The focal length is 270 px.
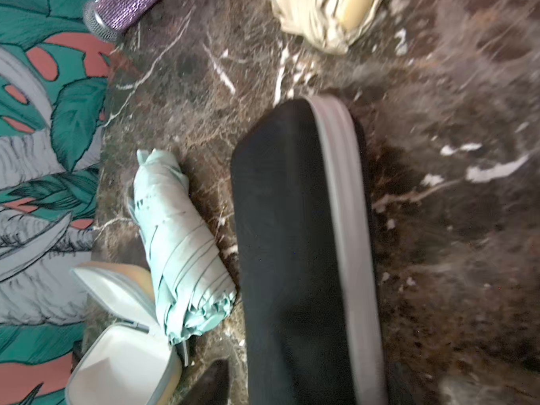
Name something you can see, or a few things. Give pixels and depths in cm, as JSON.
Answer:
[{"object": "black sleeve", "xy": [292, 257], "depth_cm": 10.5}]

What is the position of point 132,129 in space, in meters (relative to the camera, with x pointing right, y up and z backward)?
(-0.187, 0.094, -0.408)

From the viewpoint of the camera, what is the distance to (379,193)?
0.446 ft

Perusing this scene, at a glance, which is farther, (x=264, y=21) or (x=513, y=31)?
(x=264, y=21)

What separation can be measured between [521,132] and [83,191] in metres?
0.606

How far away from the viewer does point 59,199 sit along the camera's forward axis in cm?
50.6

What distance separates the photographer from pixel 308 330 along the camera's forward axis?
98mm

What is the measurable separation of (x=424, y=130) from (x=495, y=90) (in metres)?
0.030

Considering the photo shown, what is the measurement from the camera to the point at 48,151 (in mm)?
494

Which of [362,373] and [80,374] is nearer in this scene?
[362,373]

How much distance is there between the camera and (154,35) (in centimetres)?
37.3

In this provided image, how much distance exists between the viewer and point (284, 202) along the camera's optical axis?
0.109 meters

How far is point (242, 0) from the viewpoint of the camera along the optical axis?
24.3 centimetres

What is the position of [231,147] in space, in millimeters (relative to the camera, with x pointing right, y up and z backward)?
(-31, 43, -236)

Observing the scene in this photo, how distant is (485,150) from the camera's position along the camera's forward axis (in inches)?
4.08

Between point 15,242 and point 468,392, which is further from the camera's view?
point 15,242

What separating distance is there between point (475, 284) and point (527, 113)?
6.9 centimetres

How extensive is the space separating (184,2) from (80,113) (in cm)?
31.1
